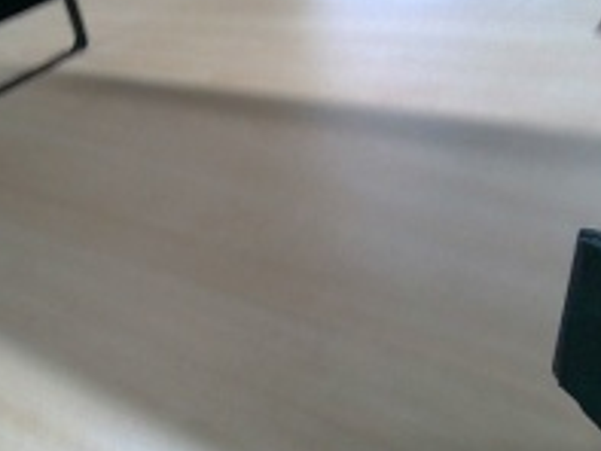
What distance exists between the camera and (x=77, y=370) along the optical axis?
9.01 inches

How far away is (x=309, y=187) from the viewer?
31.2 cm

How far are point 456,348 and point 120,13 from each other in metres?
0.483

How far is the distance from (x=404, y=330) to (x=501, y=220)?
0.073 meters

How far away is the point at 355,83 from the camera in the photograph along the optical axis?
0.400 metres

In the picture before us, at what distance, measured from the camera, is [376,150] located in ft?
1.093

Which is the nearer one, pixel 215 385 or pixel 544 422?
pixel 544 422

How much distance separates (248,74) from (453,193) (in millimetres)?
186

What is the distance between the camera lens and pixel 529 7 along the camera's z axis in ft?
1.518

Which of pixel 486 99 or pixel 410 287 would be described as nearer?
pixel 410 287

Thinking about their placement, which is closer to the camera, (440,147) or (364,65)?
(440,147)

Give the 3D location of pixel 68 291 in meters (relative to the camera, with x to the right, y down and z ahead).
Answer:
(-0.097, 0.027, 0.266)

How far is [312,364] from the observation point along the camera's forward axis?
22.3cm

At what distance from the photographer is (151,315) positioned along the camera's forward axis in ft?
0.819

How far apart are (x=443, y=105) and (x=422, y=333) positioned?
0.170 metres

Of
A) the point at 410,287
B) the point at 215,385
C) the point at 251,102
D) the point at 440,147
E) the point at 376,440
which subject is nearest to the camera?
the point at 376,440

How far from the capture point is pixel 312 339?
0.231m

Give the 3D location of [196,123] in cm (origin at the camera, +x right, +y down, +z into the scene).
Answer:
(-6.1, -5.9, 38.0)

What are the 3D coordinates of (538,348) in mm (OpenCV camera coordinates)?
(73, 39, 220)

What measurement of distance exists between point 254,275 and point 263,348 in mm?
41

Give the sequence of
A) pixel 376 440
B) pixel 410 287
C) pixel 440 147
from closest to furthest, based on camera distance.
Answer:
pixel 376 440
pixel 410 287
pixel 440 147

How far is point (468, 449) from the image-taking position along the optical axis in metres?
0.192

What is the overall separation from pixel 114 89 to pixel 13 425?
282mm
